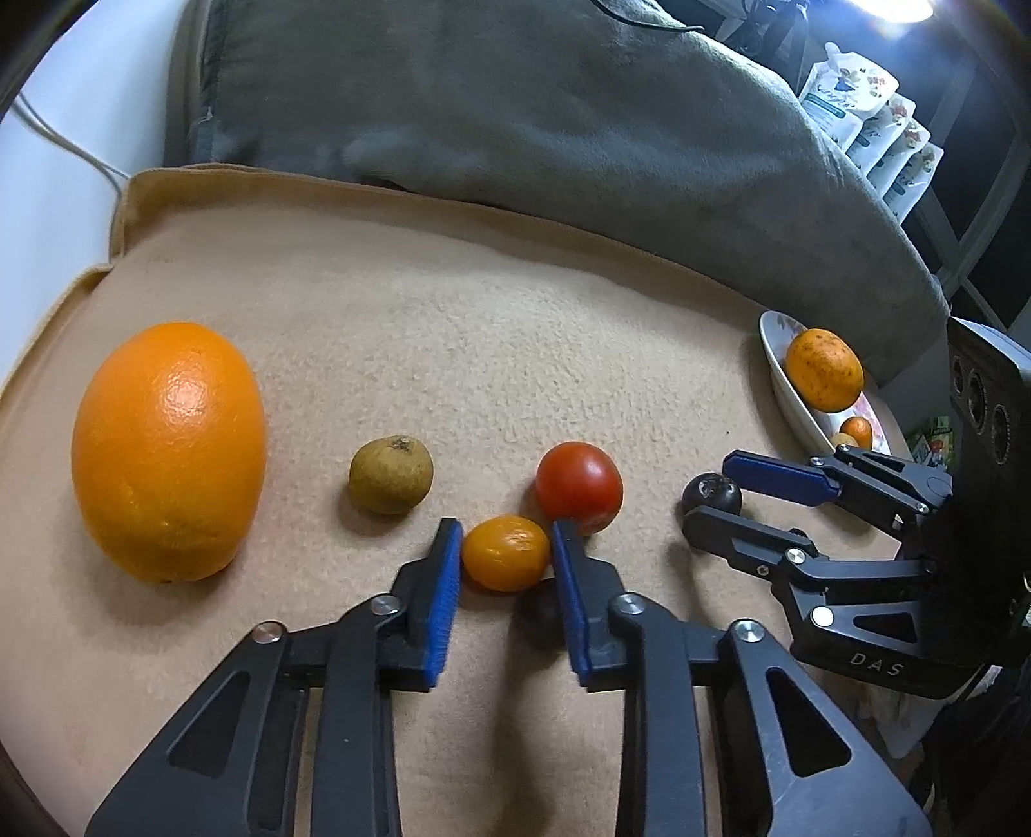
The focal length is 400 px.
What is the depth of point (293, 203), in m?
0.182
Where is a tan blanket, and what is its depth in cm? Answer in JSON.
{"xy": [451, 335], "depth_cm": 17.1}
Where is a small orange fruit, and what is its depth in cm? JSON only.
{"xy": [504, 552], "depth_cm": 10.9}
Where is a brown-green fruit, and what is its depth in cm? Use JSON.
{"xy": [392, 475], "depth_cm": 11.0}
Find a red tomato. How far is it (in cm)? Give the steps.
Location: (579, 487)
Edge pixels: (537, 466), (621, 505)
Size in the image = sqrt((621 - 537)^2 + (505 - 466)^2) = 93 px
Real size ≈ 3.1 cm
Distance from the camera = focal length * real size / size in the image = 400 * 3.1 / 93 = 13.3 cm
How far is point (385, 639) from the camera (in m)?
0.071
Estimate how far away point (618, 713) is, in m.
0.101
